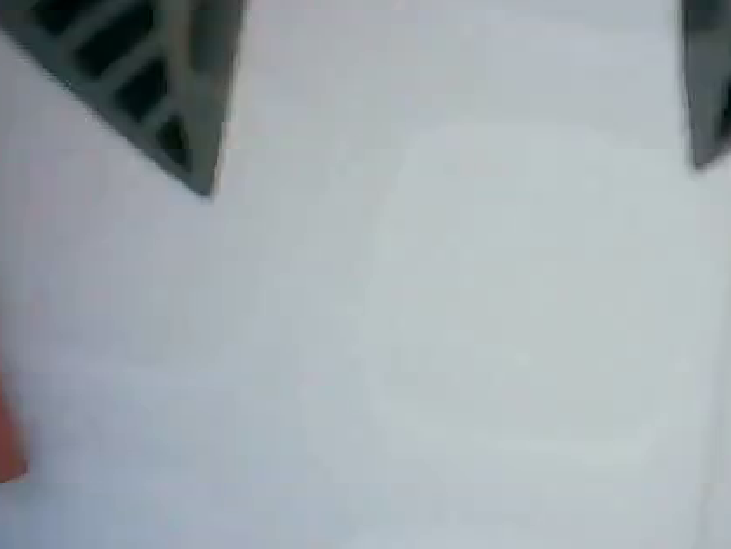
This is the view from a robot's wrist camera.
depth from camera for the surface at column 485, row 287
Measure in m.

Approximately 0.281 m.

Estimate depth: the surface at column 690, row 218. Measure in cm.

Approximately 27.5 cm.

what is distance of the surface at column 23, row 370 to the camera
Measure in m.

Approximately 0.297 m.

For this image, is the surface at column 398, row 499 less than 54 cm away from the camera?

Yes.

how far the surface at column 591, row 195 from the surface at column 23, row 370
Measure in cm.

Approximately 21.7 cm.

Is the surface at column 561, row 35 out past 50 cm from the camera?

No.

